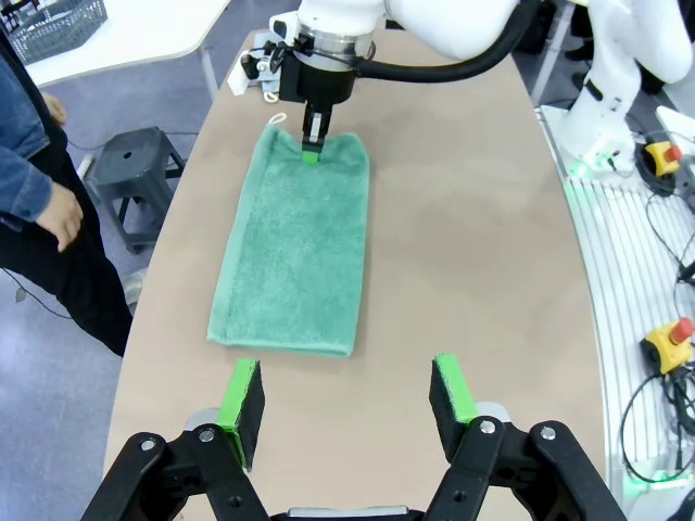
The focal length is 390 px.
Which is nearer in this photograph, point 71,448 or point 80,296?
point 80,296

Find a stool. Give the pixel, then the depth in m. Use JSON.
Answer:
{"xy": [137, 164], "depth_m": 1.220}

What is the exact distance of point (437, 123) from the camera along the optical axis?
618 millimetres

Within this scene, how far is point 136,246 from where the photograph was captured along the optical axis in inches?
60.86

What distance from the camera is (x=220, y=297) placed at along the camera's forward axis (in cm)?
46.6

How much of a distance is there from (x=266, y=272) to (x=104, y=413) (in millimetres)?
1215

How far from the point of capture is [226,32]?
2.427 metres

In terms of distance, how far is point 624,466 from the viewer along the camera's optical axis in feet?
1.536

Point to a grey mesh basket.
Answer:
(55, 24)

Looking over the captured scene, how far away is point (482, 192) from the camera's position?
0.548 metres

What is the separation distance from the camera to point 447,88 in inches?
26.30

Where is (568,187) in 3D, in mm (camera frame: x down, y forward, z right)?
(-172, 739, 474)

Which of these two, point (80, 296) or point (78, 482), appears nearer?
point (80, 296)

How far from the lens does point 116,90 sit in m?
2.138

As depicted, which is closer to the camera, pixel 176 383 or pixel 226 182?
pixel 176 383

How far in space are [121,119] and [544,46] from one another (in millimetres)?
2813

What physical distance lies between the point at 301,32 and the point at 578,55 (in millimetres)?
2699

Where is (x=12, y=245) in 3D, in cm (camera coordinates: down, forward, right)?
(-4.3, 57.3, -65.5)

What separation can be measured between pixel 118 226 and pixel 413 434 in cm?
143.6
